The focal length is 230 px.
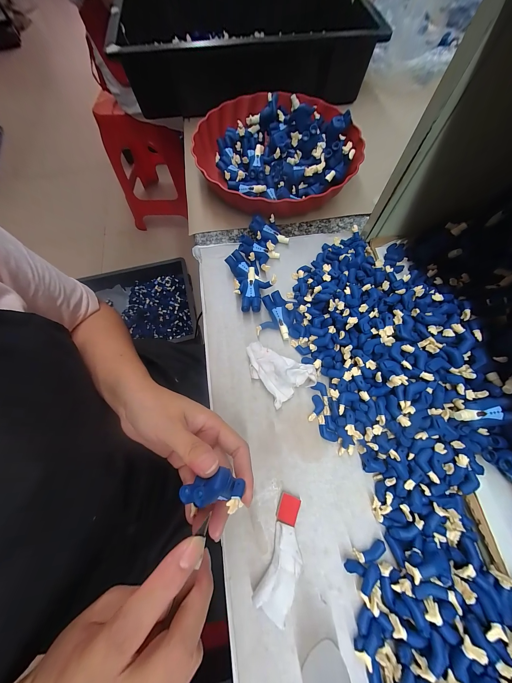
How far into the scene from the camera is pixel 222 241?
1.083 feet

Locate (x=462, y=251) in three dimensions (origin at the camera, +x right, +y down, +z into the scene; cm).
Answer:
(22.9, -10.0, 25.3)

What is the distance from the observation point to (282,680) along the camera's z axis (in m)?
0.177

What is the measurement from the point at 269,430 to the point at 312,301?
0.160 meters

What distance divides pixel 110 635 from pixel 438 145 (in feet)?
1.314

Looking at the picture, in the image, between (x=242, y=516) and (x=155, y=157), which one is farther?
(x=155, y=157)

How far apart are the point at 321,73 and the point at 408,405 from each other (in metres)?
0.695

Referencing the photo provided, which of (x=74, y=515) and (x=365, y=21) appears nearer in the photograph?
(x=74, y=515)

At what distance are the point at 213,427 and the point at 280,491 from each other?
0.327 ft

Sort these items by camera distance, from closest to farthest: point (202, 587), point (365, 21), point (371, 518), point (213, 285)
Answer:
point (202, 587), point (371, 518), point (213, 285), point (365, 21)

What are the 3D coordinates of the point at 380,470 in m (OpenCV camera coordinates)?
(0.118, 0.121, 0.214)

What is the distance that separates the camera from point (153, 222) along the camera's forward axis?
1276 mm

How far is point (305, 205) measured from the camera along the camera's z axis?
30.0 cm

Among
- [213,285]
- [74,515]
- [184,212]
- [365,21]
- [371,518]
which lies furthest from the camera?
[184,212]

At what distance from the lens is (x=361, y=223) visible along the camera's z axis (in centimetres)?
33.8

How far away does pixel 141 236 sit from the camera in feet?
5.268

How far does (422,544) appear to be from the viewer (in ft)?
0.629

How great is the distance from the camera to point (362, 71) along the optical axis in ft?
1.292

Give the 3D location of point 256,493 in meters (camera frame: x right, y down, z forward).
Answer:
(0.001, 0.148, 0.222)

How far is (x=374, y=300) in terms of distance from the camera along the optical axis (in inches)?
9.67

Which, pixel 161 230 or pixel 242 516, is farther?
pixel 161 230

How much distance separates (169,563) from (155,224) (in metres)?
1.497

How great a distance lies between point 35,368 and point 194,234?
9.92 inches
